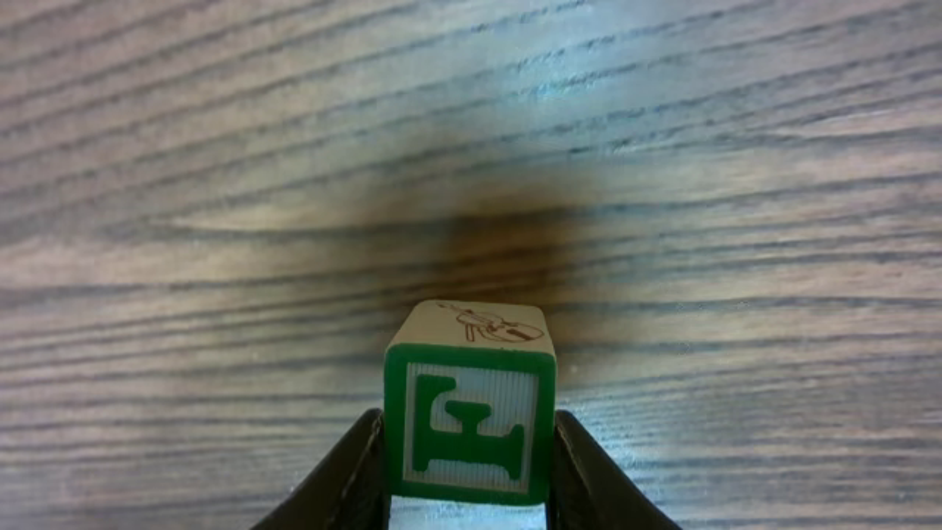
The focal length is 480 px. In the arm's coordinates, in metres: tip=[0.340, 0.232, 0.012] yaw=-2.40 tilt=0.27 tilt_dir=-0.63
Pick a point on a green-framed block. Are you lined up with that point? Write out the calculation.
Green-framed block: at (471, 405)
Spot straight below the gripper: (465, 438)
Gap right in the picture ~ 0.002 m
Gap up in the picture ~ 0.013 m
Picture right, in the arm's axes = (cos(yaw), sin(yaw)) = (cos(-2.40), sin(-2.40)) = (-0.737, -0.675)
Picture up, in the arm's axes = (-sin(yaw), cos(yaw)) = (0.675, -0.737)
Move = gap right * picture right + gap up * picture up = 0.002 * (-0.737, -0.675) + 0.013 * (0.675, -0.737) = (0.007, -0.011) m
New position = tip + move = (0.340, 0.232) + (0.007, -0.011) = (0.347, 0.221) m
Length of the move = sqrt(0.007**2 + (-0.011)**2) = 0.013 m
Lined up (within 0.02 m)? 0.013 < 0.02, so yes
